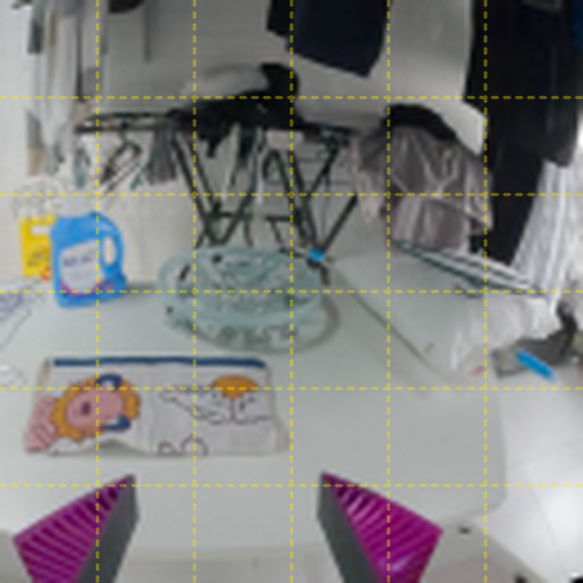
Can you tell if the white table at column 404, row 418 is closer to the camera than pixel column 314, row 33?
no
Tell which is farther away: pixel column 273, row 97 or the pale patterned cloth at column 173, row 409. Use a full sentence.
Between pixel column 273, row 97 and the pale patterned cloth at column 173, row 409, the more distant from the lens is pixel column 273, row 97.
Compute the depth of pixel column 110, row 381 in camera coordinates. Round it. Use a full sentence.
From the look of it, pixel column 110, row 381 is 0.53 metres from the camera.
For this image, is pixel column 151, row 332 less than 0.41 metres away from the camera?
no
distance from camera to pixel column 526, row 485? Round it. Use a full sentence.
The image puts pixel column 526, row 485 at a depth of 1.39 metres.
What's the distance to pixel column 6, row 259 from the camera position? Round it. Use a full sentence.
The z-distance from the camera to pixel column 6, row 259 is 1.68 metres.
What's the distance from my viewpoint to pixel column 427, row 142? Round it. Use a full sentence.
Pixel column 427, row 142 sits 1.29 metres from the camera.
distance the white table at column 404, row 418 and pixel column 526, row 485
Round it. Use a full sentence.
A string stretched from the white table at column 404, row 418 to pixel column 526, row 485 would measure 1.39 metres.
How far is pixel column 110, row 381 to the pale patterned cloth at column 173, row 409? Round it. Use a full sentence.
From pixel column 110, row 381 to the pale patterned cloth at column 173, row 409 it is 0.11 metres.
